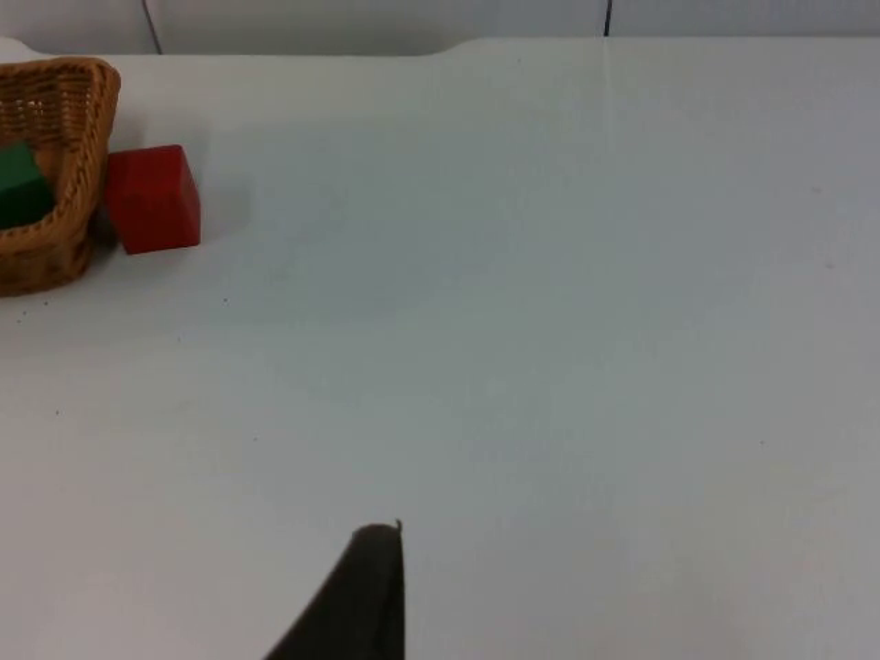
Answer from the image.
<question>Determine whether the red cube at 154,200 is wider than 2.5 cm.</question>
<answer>Yes</answer>
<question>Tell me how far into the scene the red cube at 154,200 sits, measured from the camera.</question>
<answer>About 537 mm</answer>
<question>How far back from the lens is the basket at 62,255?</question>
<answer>About 525 mm</answer>
